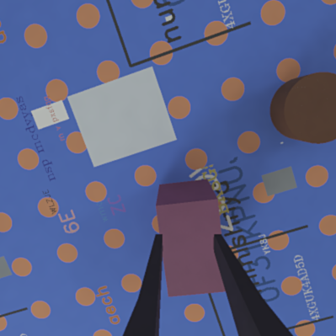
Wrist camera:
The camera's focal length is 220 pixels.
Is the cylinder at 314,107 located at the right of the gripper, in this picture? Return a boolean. True
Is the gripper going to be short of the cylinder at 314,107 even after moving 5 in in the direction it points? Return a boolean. False
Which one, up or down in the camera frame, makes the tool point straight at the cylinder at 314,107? Up in the wrist-cam view.
